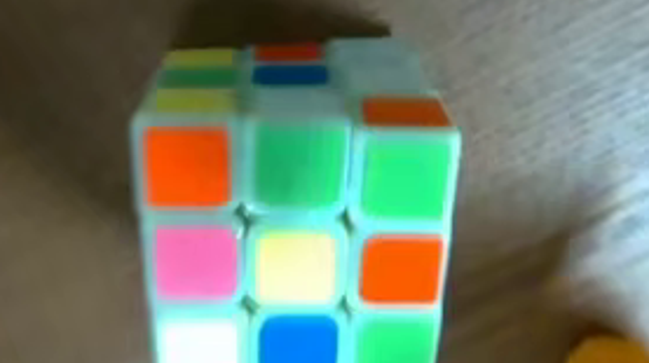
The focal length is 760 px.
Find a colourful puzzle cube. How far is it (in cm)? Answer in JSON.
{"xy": [298, 139], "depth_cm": 12.9}
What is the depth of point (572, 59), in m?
0.182
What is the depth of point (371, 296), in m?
0.143
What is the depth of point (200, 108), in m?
0.133
